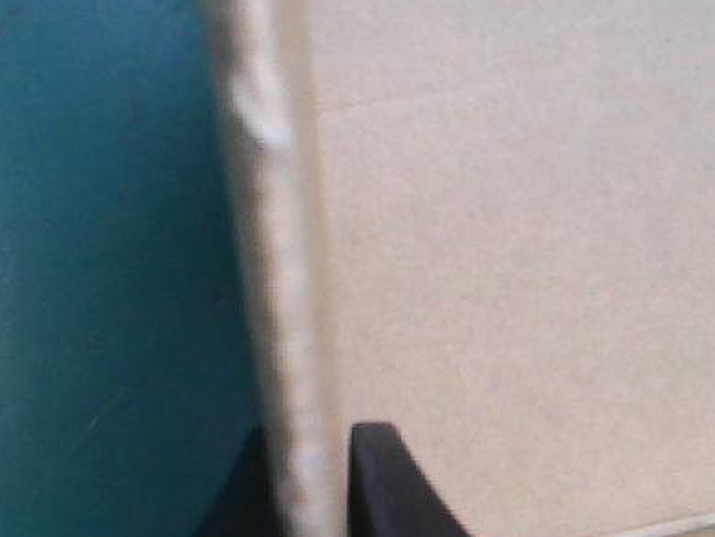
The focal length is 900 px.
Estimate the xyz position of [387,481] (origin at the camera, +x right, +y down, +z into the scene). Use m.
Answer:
(0.003, 0.023, 0.099)

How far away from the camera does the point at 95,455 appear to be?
0.741 feet

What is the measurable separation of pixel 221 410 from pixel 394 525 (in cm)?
14.3

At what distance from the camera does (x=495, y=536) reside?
0.185 metres

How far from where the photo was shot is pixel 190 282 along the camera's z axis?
221mm

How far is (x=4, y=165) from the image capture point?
0.692 feet

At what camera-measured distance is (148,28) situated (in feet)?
0.687

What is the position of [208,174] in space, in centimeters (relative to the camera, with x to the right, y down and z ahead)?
(-3.6, -2.3, 21.7)

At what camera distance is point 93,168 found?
0.700 feet

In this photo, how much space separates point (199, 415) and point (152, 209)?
54mm

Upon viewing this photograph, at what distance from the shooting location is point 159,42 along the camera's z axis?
21.0 centimetres

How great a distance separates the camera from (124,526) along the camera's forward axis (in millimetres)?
230

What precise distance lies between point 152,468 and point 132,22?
11.0cm

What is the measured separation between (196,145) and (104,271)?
0.125 ft

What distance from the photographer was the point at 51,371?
221 mm

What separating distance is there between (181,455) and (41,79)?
0.099 meters

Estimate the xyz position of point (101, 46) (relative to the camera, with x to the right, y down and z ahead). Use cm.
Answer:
(-6.0, -5.2, 20.9)
